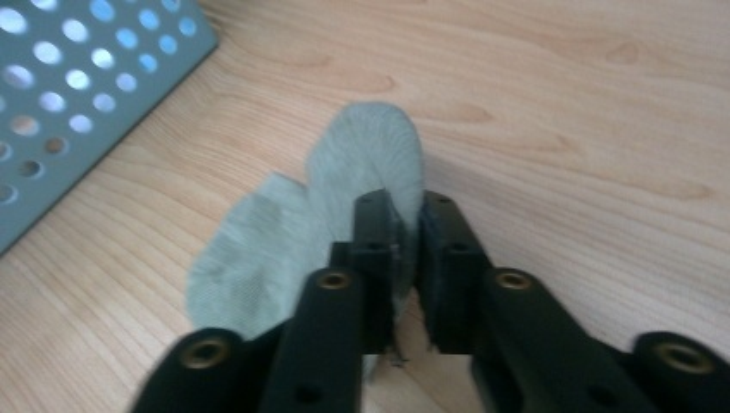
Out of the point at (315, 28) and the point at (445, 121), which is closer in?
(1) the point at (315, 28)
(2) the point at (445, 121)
2

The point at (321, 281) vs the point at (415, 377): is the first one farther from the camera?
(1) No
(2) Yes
1

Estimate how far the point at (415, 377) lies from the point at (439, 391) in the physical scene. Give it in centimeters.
0.9 centimeters

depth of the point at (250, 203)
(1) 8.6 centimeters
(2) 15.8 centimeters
2

